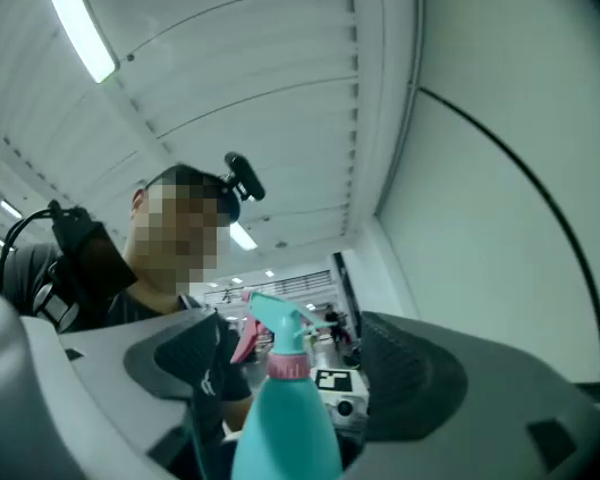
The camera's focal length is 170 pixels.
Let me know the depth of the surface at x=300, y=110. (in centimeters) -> 124.5 cm
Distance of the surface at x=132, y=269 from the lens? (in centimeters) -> 20.5 cm
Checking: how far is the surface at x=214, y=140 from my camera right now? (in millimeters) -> 1290 mm
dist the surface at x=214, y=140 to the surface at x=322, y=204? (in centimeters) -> 166.1 cm
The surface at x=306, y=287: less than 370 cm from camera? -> no
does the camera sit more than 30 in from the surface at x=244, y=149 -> yes
